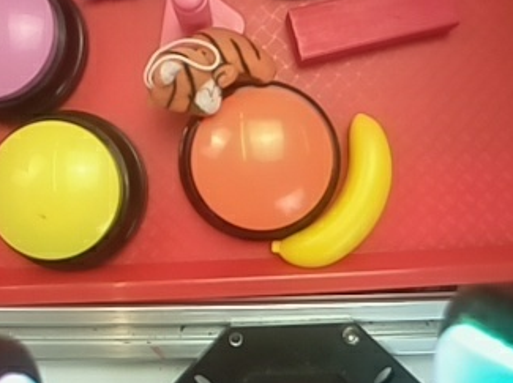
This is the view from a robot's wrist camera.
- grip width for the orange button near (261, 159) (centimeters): 8
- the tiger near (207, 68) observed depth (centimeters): 24
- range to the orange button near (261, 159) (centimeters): 26
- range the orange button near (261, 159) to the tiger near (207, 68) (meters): 0.05
